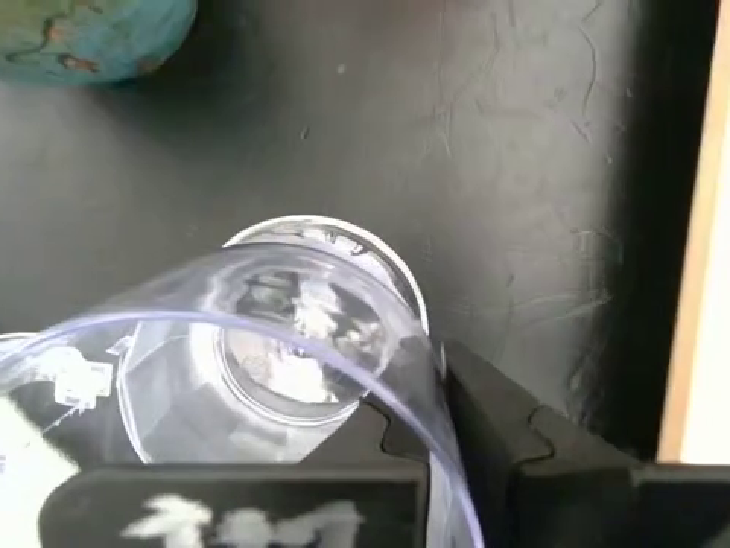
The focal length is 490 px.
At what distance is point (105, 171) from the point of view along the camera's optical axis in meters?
0.178

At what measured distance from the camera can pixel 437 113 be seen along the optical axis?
165 mm

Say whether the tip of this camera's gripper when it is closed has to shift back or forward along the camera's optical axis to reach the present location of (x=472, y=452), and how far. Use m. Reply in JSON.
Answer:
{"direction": "back", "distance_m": 0.033}

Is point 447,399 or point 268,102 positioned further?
point 268,102

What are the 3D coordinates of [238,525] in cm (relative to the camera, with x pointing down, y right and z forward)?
(1.8, -0.9, 3.6)

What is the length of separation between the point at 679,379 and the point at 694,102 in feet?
0.308

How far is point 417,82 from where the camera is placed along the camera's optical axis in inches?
6.52

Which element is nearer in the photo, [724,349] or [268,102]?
[724,349]

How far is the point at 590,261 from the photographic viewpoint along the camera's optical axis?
0.160 m

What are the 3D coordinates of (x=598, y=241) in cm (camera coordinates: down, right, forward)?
(-1.1, 7.8, 16.0)

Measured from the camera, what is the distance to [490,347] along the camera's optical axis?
0.164 meters

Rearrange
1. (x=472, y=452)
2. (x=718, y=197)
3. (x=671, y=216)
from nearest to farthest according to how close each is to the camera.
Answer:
(x=472, y=452) < (x=718, y=197) < (x=671, y=216)

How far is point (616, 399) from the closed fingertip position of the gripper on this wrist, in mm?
89

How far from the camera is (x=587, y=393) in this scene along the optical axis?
16.1 centimetres

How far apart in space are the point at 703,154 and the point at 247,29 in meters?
0.148

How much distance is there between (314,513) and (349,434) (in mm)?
29

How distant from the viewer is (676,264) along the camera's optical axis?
157mm

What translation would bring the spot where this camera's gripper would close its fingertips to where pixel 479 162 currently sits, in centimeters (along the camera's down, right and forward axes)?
(-5.6, 2.3, 5.5)

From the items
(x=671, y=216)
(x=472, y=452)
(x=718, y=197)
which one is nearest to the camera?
(x=472, y=452)

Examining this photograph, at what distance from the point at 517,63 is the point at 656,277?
85mm

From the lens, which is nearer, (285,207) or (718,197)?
(718,197)

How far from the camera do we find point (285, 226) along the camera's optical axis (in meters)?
0.171

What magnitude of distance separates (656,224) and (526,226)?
0.042 meters

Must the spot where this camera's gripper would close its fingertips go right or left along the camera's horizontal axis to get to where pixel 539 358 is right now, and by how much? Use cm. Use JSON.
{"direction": "right", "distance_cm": 4.3}

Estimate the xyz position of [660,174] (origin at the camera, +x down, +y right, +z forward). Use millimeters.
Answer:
(-33, 98, 157)

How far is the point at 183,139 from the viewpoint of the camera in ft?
0.573
